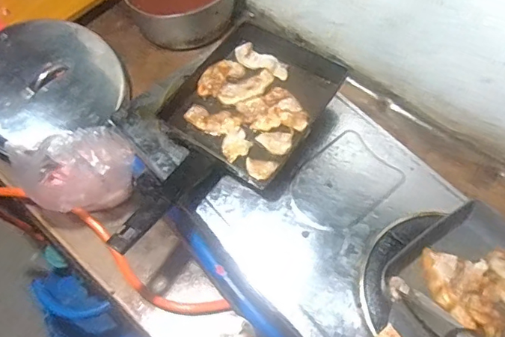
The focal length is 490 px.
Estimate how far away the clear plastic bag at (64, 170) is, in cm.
75.3
